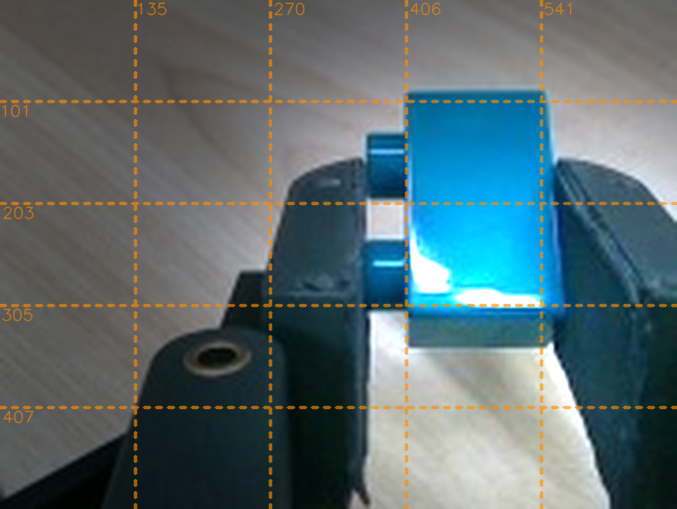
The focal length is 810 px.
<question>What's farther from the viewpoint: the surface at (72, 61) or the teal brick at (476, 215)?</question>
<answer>surface at (72, 61)</answer>
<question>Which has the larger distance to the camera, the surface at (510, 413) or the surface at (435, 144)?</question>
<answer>surface at (510, 413)</answer>
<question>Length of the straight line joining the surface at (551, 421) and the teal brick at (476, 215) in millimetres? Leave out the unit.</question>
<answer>43</answer>
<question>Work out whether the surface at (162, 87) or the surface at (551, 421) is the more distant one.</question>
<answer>surface at (162, 87)</answer>
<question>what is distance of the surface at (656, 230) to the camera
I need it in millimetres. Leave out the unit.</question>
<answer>81</answer>
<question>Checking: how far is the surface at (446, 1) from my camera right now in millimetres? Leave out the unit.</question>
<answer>153</answer>
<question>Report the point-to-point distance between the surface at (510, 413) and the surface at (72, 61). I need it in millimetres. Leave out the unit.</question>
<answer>108</answer>
